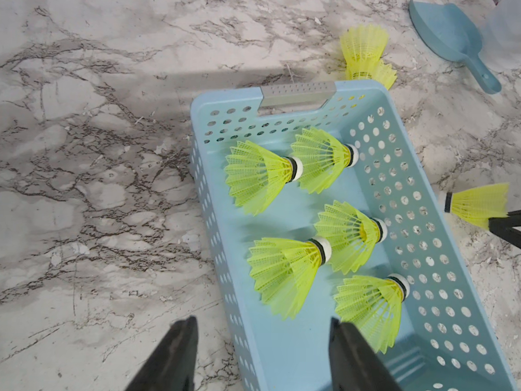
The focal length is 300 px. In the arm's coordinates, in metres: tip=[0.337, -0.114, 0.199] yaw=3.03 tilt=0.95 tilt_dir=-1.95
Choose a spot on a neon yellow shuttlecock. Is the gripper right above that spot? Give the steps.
Neon yellow shuttlecock: at (285, 262)
Going straight down, the gripper lands at: (184, 321)
Error right in the image ≈ 0.076 m
Error up in the image ≈ 0.043 m
Image right, in the arm's axes = (cos(yaw), sin(yaw)) = (cos(3.03), sin(3.03)) = (-0.994, 0.111)
Image up, in the arm's axes = (-sin(yaw), cos(yaw)) = (-0.111, -0.994)
Move = error right · image right + error up · image up = 0.076 · (-0.994, 0.111) + 0.043 · (-0.111, -0.994) = (-0.080, -0.034) m
Target = tip + move = (0.337, -0.114) + (-0.080, -0.034) = (0.257, -0.148) m
Length of the move = √((-0.080)² + (-0.034)²) = 0.087 m
Lined up (within 0.02 m)? 0.087 ≥ 0.02, so no
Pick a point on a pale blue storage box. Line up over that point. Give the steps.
Pale blue storage box: at (447, 363)
Going straight down, the gripper lands at: (184, 321)
Error right in the image ≈ 0.244 m
Error up in the image ≈ -0.035 m
Image right, in the arm's axes = (cos(yaw), sin(yaw)) = (cos(3.03), sin(3.03)) = (-0.994, 0.111)
Image up, in the arm's axes = (-sin(yaw), cos(yaw)) = (-0.111, -0.994)
Move = error right · image right + error up · image up = 0.244 · (-0.994, 0.111) + (-0.035) · (-0.111, -0.994) = (-0.239, 0.062) m
Target = tip + move = (0.337, -0.114) + (-0.239, 0.062) = (0.098, -0.052) m
Length of the move = √((-0.239)² + 0.062²) = 0.247 m
Lined up before the move (within 0.02 m)? 0.247 ≥ 0.02, so no
